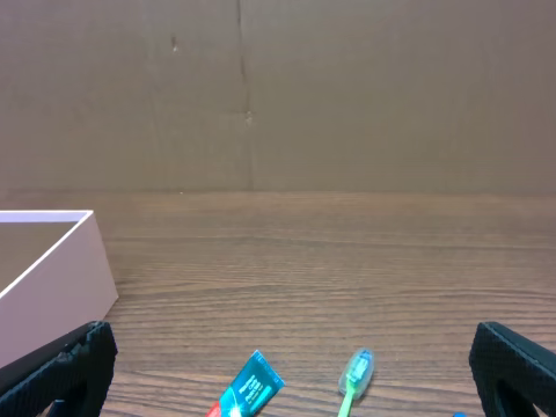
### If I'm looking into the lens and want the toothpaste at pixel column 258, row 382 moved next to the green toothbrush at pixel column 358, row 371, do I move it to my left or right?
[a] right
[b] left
[b] left

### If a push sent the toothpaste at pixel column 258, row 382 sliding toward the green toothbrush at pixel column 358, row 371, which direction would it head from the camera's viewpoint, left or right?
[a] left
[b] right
[b] right

